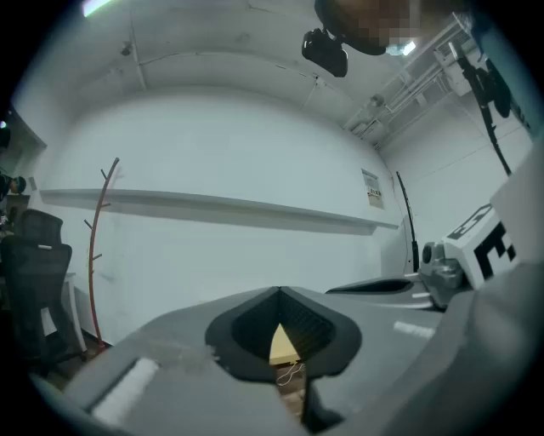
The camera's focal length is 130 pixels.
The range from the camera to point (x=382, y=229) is 1578 mm.
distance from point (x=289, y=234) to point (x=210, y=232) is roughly 638 mm
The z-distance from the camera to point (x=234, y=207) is 1001 mm.
